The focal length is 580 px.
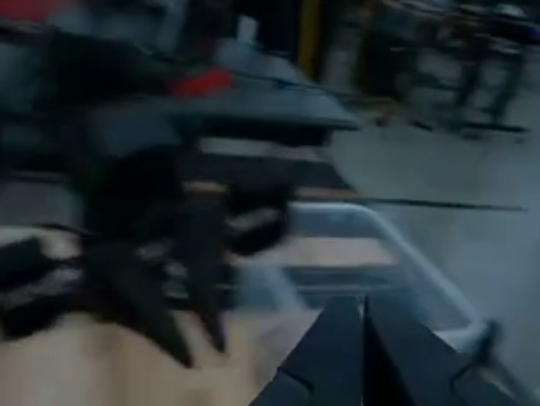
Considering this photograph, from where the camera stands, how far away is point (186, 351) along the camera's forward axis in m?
0.293

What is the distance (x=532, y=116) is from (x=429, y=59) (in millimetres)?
1161

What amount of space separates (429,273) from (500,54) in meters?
4.530

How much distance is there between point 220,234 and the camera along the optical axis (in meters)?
0.339

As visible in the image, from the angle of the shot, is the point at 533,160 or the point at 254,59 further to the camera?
the point at 533,160

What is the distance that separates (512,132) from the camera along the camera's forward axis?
4871mm

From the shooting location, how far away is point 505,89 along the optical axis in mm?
4682

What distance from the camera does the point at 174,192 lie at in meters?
0.346

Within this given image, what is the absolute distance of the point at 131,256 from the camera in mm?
316

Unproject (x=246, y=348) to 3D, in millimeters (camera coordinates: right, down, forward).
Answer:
(-26, 168, 661)

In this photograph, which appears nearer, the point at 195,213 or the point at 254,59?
the point at 195,213

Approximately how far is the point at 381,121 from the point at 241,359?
4017mm

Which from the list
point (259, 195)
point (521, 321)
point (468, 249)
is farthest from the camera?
point (468, 249)

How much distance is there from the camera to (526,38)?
4.456 metres

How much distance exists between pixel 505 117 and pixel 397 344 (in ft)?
17.471

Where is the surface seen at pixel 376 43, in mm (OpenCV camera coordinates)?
(852, -1271, 4619)

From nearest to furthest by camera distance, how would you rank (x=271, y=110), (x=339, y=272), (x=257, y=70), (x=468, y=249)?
(x=339, y=272) → (x=271, y=110) → (x=257, y=70) → (x=468, y=249)

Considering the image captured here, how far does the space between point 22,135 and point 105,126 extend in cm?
67.3

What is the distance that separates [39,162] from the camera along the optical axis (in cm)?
91.9

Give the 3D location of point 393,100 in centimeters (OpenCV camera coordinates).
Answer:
(103.6, -85.3, 480.4)

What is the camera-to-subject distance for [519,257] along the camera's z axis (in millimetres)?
2929

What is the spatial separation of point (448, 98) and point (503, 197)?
1550mm

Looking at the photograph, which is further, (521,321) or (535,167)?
(535,167)
